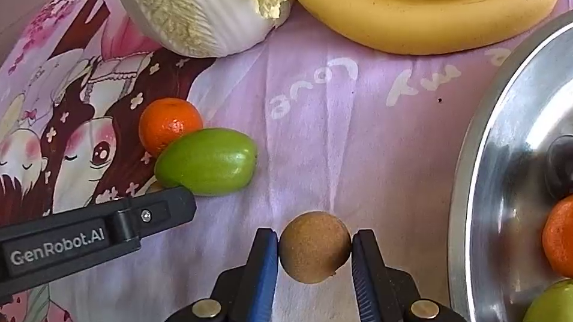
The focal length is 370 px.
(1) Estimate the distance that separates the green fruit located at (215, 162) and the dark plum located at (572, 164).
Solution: Best guess: 0.168 m.
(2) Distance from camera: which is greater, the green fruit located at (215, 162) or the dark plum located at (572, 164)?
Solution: The green fruit is deeper.
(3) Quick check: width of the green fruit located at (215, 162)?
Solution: About 0.035 m, judging by the image.
